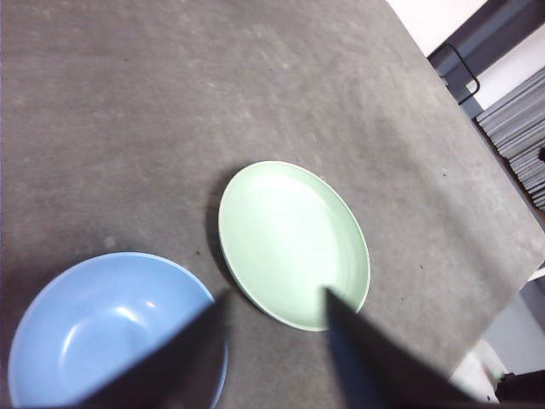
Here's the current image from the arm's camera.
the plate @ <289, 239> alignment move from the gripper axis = right by 1.1 cm, then down by 12.0 cm
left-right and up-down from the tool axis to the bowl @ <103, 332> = left by 13.4 cm, then down by 12.3 cm
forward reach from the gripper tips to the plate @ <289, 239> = 29.2 cm
